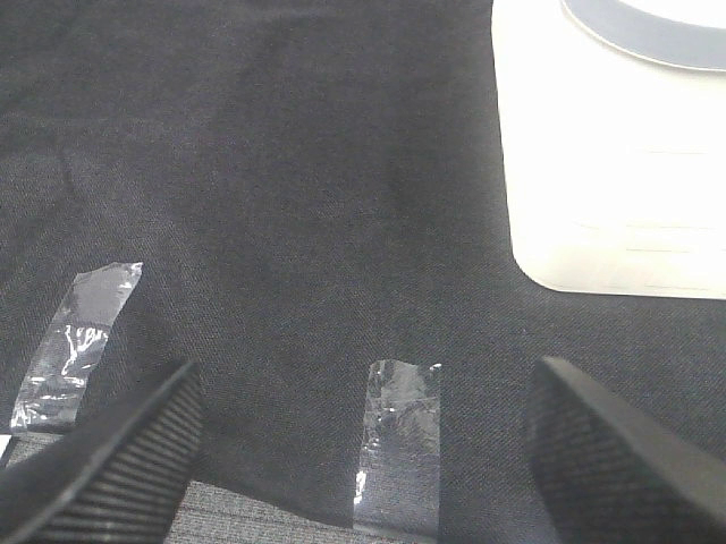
Now determine: the surface at (715, 58) or the surface at (380, 299), which is farther from the camera? Tell me briefly.
The surface at (380, 299) is the farther one.

How far off is the surface at (661, 172) from whoever took this picture? Tell me briefly.
The camera is 0.273 m from the surface at (661, 172).

does the surface at (163, 113) exceed 0.7 m in distance from the camera
Return a boolean.
false

Depth estimate for the surface at (324, 324), please. Tell me briefly.
About 0.369 m.

Out of the surface at (385, 343) and the surface at (624, 121), which is closer in? Tell me briefly.
The surface at (624, 121) is the nearer one.

Estimate the distance that separates the surface at (624, 121) and the surface at (324, 324). Tell me briefly.
Straight line: 0.211 m.

How distant is the surface at (715, 58) from the surface at (661, 172)? Tell me briefly.
They're about 0.072 m apart.

